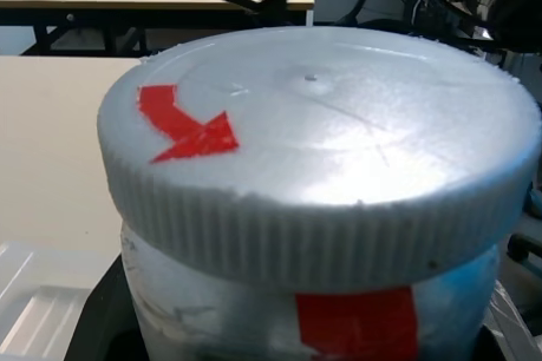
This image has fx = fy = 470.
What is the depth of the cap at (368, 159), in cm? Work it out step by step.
Actual size ≈ 5.6 cm
Edges: (104, 159), (536, 159)
Size in pixels = 536 - 104 = 432 px
Depth = focal length × actual size / size in pixels = 470 × 5.6 / 432 = 6.1 cm
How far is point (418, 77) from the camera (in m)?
0.074
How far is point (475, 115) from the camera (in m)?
0.064
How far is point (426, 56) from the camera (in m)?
0.080
